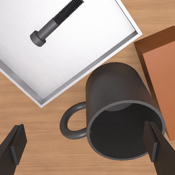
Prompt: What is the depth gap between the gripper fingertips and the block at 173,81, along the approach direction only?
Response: Roughly 11.9 cm.

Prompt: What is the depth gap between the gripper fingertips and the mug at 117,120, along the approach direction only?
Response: Roughly 13.7 cm.

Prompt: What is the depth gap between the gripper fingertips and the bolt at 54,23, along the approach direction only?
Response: Roughly 14.2 cm.

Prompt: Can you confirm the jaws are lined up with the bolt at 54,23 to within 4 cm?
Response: no

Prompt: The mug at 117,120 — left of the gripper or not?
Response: no

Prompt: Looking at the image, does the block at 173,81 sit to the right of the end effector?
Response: yes

